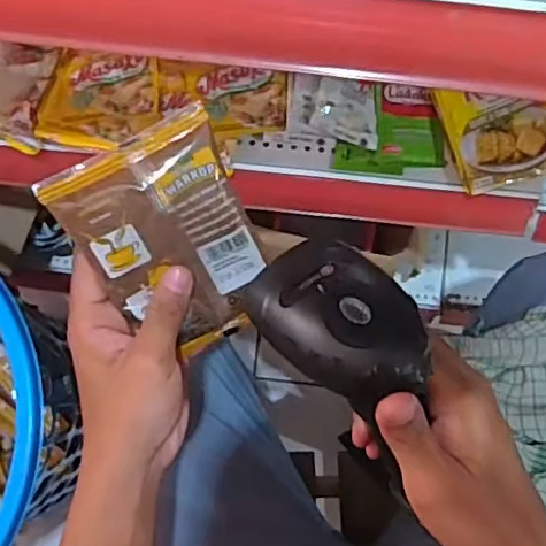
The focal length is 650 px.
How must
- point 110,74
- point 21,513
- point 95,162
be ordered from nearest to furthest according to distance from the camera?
point 95,162 < point 21,513 < point 110,74

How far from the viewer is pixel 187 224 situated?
363 mm

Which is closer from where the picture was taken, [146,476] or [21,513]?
[146,476]

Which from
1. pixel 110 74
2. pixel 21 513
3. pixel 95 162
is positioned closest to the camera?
pixel 95 162

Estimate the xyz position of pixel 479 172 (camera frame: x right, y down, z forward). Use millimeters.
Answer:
(183, -86, 580)

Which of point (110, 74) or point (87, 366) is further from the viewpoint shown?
point (110, 74)

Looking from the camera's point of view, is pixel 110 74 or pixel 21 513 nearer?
pixel 21 513

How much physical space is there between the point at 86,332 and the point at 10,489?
0.240 meters

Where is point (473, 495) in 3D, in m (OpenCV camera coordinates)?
(0.091, 0.101, 0.284)

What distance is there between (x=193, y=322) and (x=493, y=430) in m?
0.180

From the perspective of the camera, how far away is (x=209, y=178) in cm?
35.7

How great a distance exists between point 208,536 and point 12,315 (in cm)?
24.4

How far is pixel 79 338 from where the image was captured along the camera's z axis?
1.181 ft

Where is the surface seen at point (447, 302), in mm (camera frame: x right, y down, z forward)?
(263, 48, 973)

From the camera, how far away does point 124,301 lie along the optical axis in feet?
1.227

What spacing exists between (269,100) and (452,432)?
386 millimetres

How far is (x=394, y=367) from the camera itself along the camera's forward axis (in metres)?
0.270

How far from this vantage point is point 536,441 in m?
0.507

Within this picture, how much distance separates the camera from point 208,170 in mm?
357

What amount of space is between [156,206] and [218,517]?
0.281 m

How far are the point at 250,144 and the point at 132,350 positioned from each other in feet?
0.981

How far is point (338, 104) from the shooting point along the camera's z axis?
0.581m

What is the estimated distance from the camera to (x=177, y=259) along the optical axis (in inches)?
14.63
